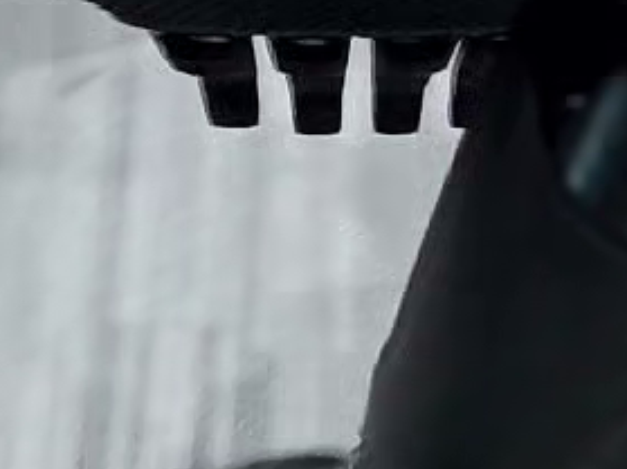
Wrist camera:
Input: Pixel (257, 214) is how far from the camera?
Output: About 67 centimeters.
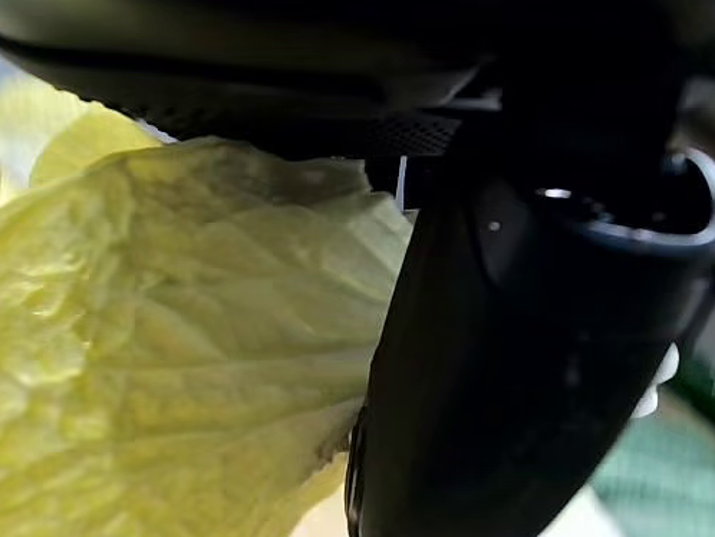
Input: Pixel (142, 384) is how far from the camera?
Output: About 11 centimeters.
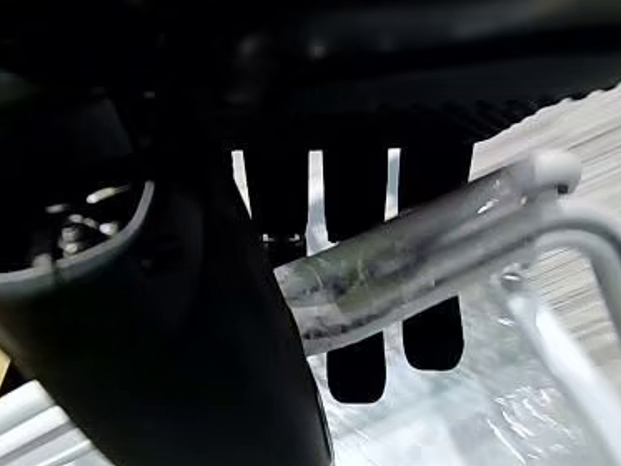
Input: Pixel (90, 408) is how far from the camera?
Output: About 6 centimeters.
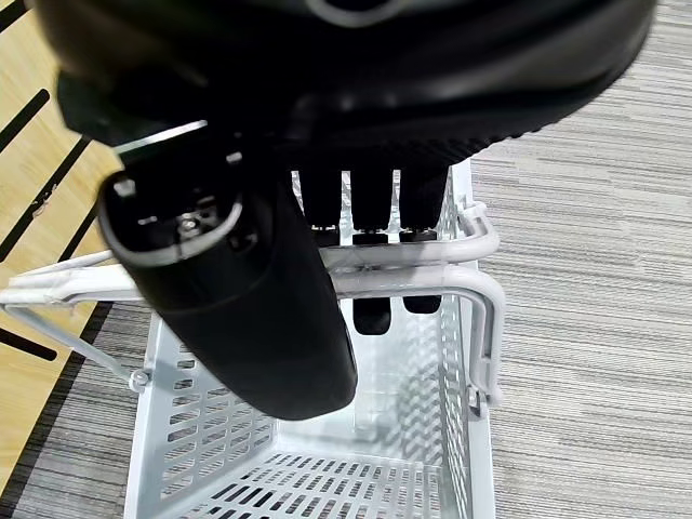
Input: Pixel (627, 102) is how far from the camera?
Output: About 104 centimeters.
